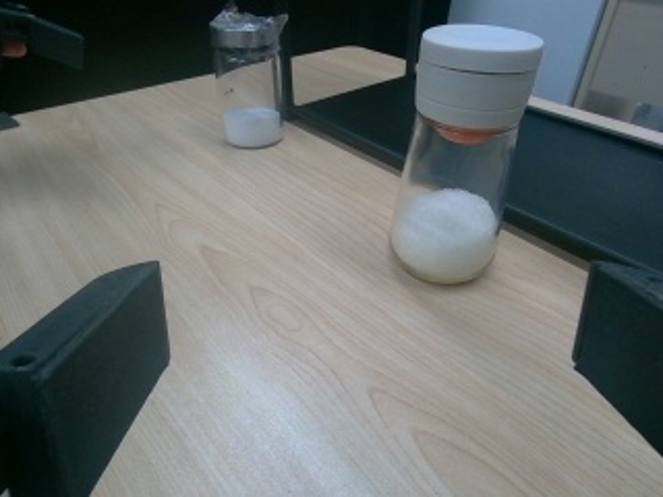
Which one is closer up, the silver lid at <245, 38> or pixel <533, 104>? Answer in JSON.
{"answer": "silver lid at <245, 38>"}
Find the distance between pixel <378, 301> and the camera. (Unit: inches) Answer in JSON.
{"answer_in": 10.8}
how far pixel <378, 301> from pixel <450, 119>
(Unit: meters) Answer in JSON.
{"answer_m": 0.114}
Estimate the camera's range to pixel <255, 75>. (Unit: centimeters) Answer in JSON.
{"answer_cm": 40.8}
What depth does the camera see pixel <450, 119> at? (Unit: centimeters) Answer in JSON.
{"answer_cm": 22.0}
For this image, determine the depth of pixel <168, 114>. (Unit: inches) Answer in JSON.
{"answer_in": 20.3}
